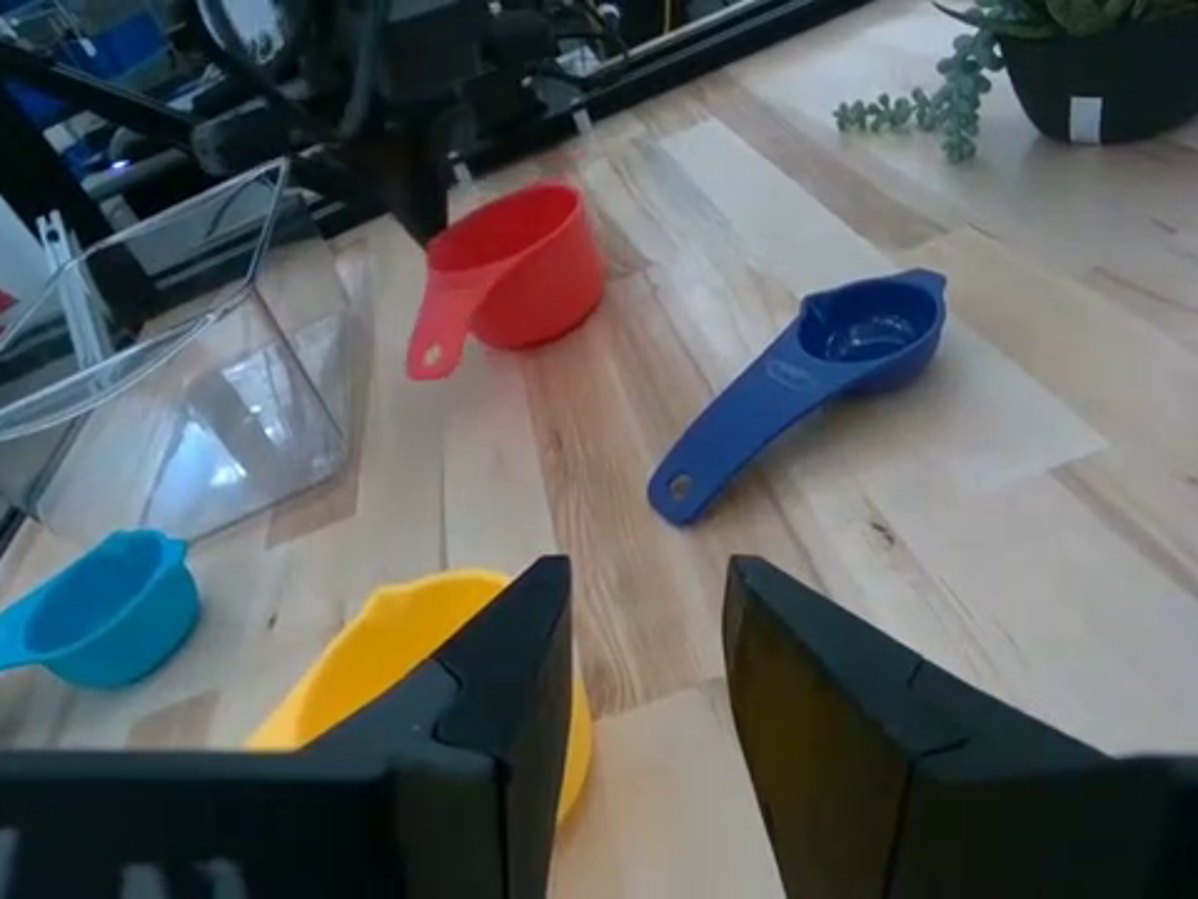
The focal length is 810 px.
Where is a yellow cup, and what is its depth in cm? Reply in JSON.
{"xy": [418, 613], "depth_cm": 24.0}
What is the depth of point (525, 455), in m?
0.351
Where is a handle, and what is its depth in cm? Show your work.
Location: (789, 383)
Endpoints: (650, 499), (814, 360)
Size in pixels = sqrt((814 - 650)^2 + (499 - 360)^2) = 215 px
Physical size ≈ 7.7 cm
Distance from the camera = focal length * physical size / size in pixels = 810 * 7.7 / 215 = 29.0 cm
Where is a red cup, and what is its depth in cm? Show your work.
Location: (517, 263)
Endpoints: (423, 304), (595, 244)
Size in pixels = sqrt((595 - 423)^2 + (304 - 244)^2) = 182 px
Physical size ≈ 9.2 cm
Distance from the camera = focal length * physical size / size in pixels = 810 * 9.2 / 182 = 40.9 cm
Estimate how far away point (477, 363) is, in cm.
42.8
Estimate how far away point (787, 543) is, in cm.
26.3
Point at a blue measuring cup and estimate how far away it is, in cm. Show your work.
Location: (859, 338)
Endpoints: (657, 467), (945, 284)
Size in pixels = sqrt((945 - 657)^2 + (467 - 284)^2) = 341 px
Physical size ≈ 12.5 cm
Distance from the camera = focal length * physical size / size in pixels = 810 * 12.5 / 341 = 29.7 cm
